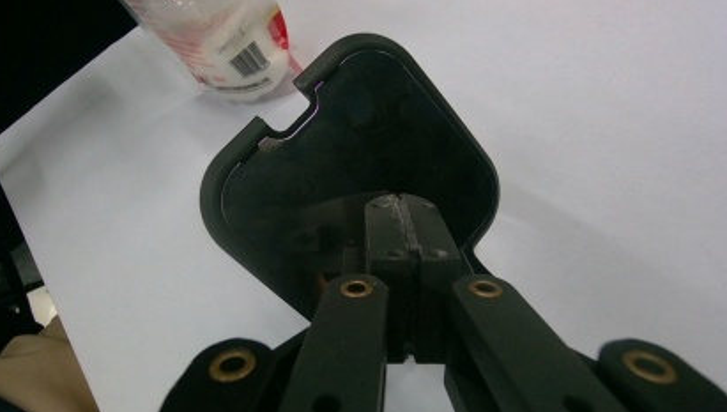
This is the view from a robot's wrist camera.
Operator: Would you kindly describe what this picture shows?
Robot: A black robotic gripper with brass-coloured rings at its joints reaches over a dark, rounded, plate-like object with a notch in its edge, on a white surface near a clear plastic package with a barcode.
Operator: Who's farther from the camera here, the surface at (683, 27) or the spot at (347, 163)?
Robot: That's the surface at (683, 27).
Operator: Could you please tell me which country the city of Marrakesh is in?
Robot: Morocco
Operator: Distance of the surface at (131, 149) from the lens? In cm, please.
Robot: Close to 35.3 cm.
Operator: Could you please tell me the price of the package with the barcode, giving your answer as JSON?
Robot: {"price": null, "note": "The price can't be told from the photo."}
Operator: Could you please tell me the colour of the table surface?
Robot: The table surface is white.
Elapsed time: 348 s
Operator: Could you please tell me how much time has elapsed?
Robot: The elapsed time is 348 s.
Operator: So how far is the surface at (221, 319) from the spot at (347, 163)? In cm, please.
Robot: ~16.9 cm
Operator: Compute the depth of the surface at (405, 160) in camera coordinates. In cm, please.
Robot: About 12.7 cm.
